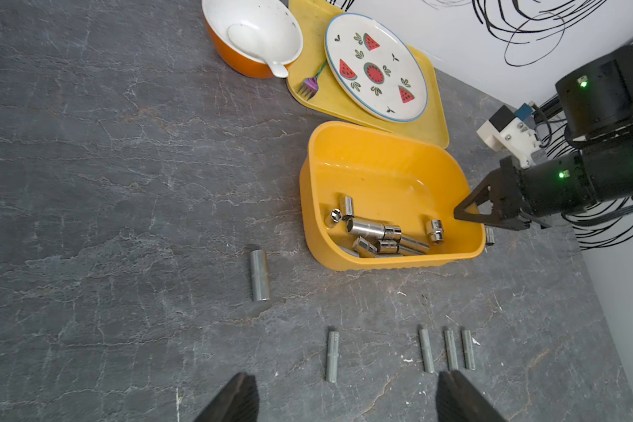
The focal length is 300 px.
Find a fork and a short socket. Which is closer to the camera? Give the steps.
Fork: at (309, 86), depth ≈ 42.7 cm
Short socket: at (365, 228), depth ≈ 36.6 cm
Compare the depths: 36.6 < 42.7
Answer: short socket
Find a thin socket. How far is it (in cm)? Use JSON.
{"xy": [258, 255], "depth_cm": 30.0}
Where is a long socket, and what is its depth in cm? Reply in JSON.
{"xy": [332, 333], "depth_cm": 31.5}
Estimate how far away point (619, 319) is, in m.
0.63
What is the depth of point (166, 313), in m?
0.26
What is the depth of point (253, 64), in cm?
34.1
